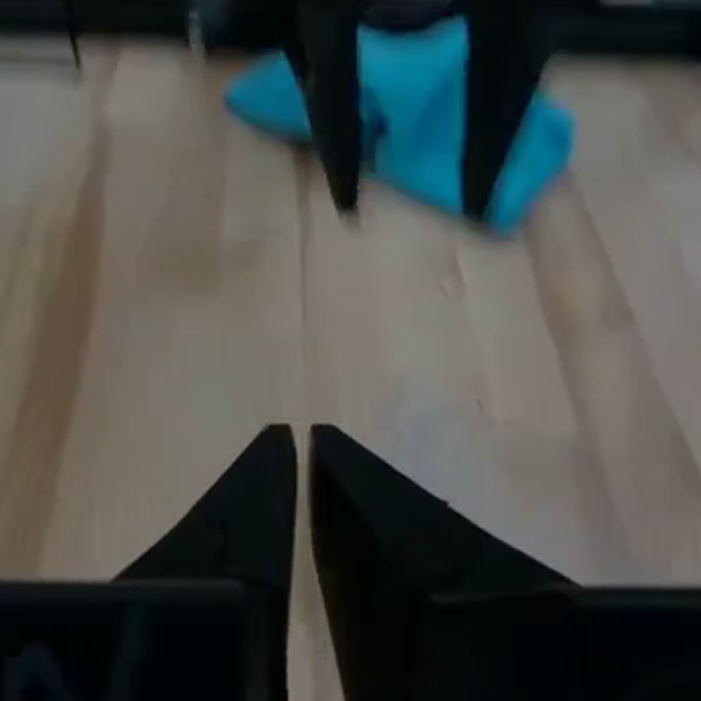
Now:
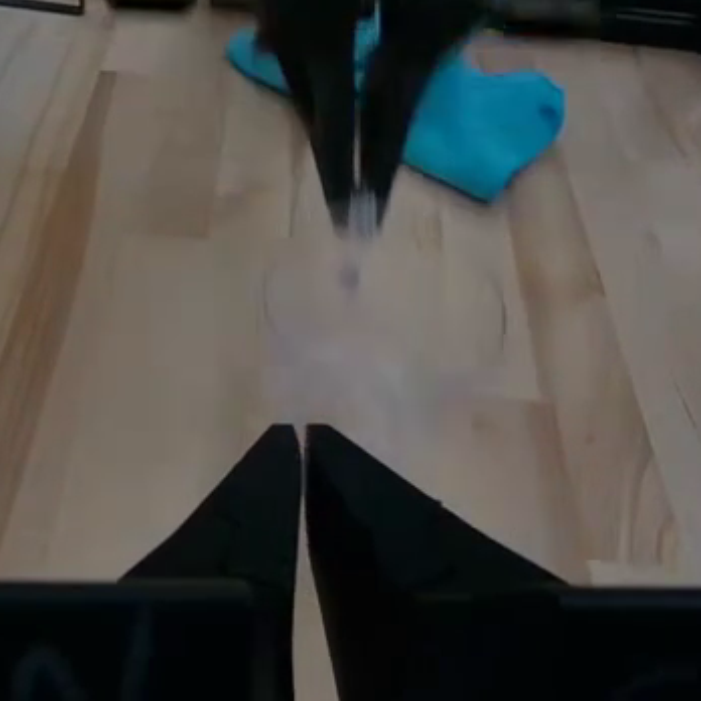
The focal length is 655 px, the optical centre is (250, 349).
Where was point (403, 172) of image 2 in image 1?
[415, 208]
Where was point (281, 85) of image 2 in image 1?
[281, 128]
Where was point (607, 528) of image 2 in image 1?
[667, 571]
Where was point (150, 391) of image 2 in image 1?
[169, 454]
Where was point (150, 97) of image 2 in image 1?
[150, 149]
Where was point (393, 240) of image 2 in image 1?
[411, 278]
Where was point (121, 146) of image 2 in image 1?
[125, 200]
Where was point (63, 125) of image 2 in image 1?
[65, 184]
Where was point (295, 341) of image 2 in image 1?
[316, 390]
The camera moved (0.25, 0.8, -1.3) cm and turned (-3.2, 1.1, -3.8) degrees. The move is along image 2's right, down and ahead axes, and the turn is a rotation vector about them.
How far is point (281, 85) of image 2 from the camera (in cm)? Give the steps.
Match in image 1: (281, 128)
Lens distortion: small
Without the rotation = (281, 128) rotated by (3.2, -1.1, 3.8) degrees = (285, 89)
Disparity in x = 285 − 281 = 4 px, too small to triangulate
Depth ≈ 44.8 cm
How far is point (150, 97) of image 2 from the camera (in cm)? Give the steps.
Match in image 1: (150, 149)
Lens distortion: small
Without the rotation = (150, 149) rotated by (3.2, -1.1, 3.8) degrees = (150, 101)
Disparity in y = 101 − 97 = 4 px, too small to triangulate
Depth ≈ 44.2 cm
